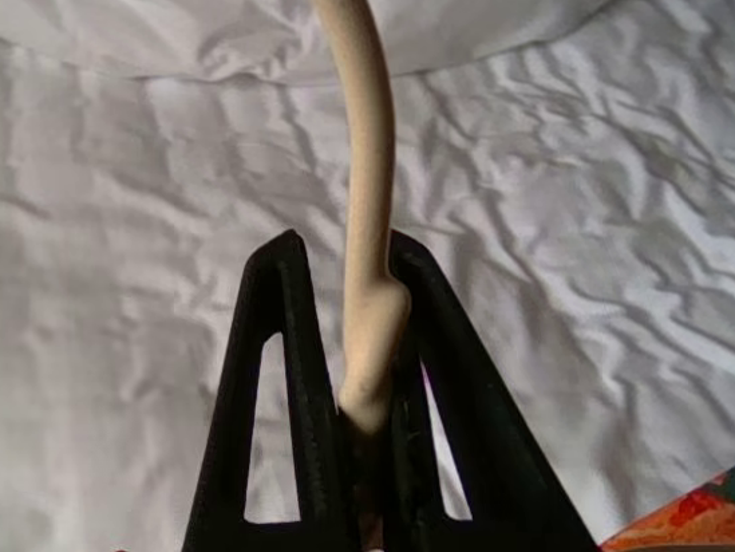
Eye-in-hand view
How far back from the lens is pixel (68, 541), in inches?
19.9 inches

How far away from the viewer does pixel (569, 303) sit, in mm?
638 millimeters

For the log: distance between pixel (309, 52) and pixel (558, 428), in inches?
15.9 inches

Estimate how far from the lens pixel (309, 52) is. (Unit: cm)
77.9 centimeters

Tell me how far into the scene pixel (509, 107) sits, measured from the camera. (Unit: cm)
78.0 centimeters

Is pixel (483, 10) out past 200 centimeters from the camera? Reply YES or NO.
NO

